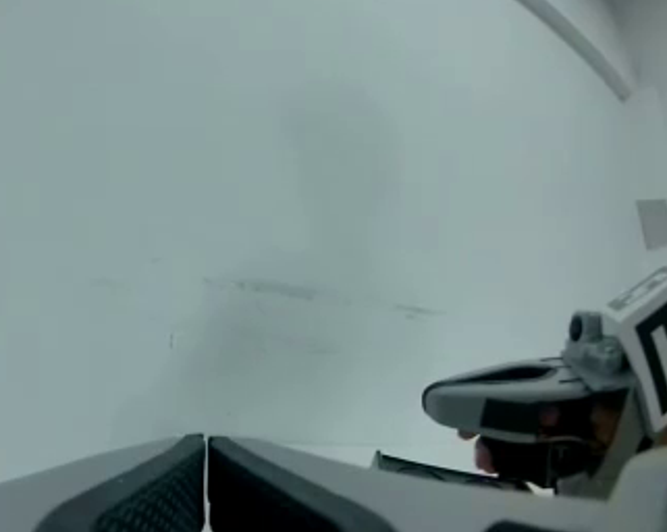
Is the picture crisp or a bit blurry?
A bit soft and blurry
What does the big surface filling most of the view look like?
It is a plain, pale whitish-grey surface with a few faint dark scuff marks.
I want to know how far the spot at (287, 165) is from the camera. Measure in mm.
Around 553 mm.
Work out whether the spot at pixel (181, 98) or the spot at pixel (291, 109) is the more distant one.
The spot at pixel (291, 109).
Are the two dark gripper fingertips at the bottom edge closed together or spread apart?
Closed together
